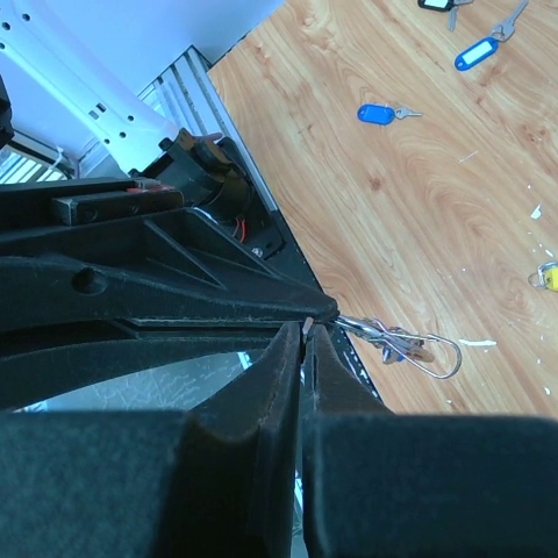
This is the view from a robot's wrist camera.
Q1. After mirroring the image top-to-bottom, on which side of the gripper, left or right, would the blue tag near (380, 115) sit?
A1. Right.

Q2. If the robot shifts sideways to the camera's left, does it go toward or away from the blue tag near (380, 115)?
A2. Away from.

